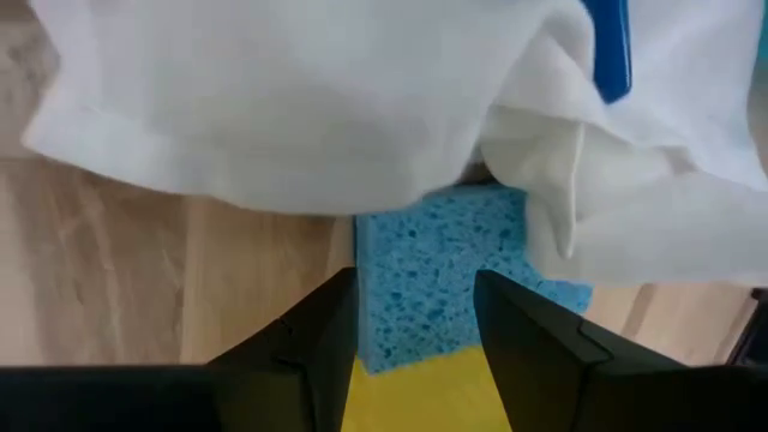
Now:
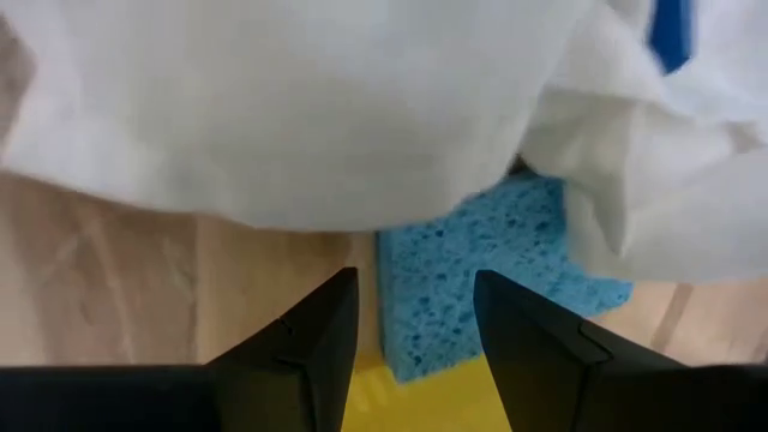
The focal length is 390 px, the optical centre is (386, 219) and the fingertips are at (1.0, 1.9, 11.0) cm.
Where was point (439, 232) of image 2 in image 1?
[411, 232]
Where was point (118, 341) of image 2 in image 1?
[106, 322]
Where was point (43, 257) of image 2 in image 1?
[45, 237]
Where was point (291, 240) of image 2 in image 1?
[274, 223]
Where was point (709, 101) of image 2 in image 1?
[646, 128]
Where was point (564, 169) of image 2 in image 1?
[523, 181]
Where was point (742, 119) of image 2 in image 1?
[674, 145]
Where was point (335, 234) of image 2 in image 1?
[316, 218]
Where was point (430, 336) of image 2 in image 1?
[400, 330]
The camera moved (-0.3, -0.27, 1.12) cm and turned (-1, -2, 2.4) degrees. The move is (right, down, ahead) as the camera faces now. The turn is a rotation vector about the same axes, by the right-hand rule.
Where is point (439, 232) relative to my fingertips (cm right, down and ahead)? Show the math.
In image 1: (411, 232)
Lens distortion: small
Corrected for the turn = (411, 232) rotated by (1, 2, -2.4) degrees = (425, 224)
Disparity in x = 425 - 439 = -14 px
Pixels from centre = 425 - 386 = 39 px
Depth = (focal length * move right - pixels from centre * move ahead) / disparity = (390 * (-0.3) - 39 * 1.12) / (-14) = (-117 - 43.68) / (-14) = -160.68 / (-14) = 11.5 cm
Right of the camera = (x - centre x) * depth / focal length = (439 - 386) * 11.5 / 390 = 1.6 cm
Down from the camera = (y - centre y) * depth / focal length = (232 - 219) * 11.5 / 390 = 0.4 cm
From the fingertips = (right, down, depth) - fingertips = (1.6, 0.4, 11.5) - (1.0, 1.9, 11.0) = (0.6, -1.5, 0.5) cm
Between the fingers? maybe
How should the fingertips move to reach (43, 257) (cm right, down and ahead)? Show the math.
In image 1: (45, 237)
Lens distortion: small
Corrected for the turn = (45, 237) rotated by (1, 2, -2.4) degrees = (69, 243)
Disparity in x = 69 - 43 = 26 px
Pixels from centre = 69 - 386 = -317 px
Depth = (focal length * move right - pixels from centre * move ahead) / disparity = (390 * (-0.3) - (-317) * 1.12) / 26 = (-117 - (-355.04)) / 26 = 238.04 / 26 = 9.2 cm
Right of the camera: about -8.2 cm
Down from the camera: about 0.9 cm
From the fingertips = (right, down, depth) - fingertips = (-8.2, 0.9, 9.2) - (1.0, 1.9, 11.0) = (-9.2, -1.0, -1.8) cm
Between the fingers? no
